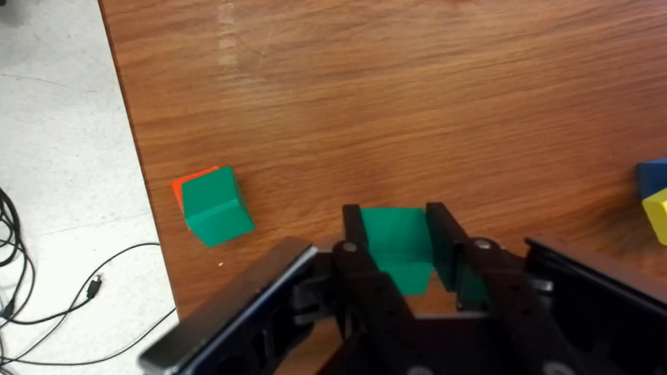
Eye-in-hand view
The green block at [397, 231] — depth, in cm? ~15.7 centimeters
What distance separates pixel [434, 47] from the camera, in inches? ~9.2 inches
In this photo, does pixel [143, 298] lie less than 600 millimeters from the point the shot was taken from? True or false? False
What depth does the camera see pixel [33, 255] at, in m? ~0.920 meters
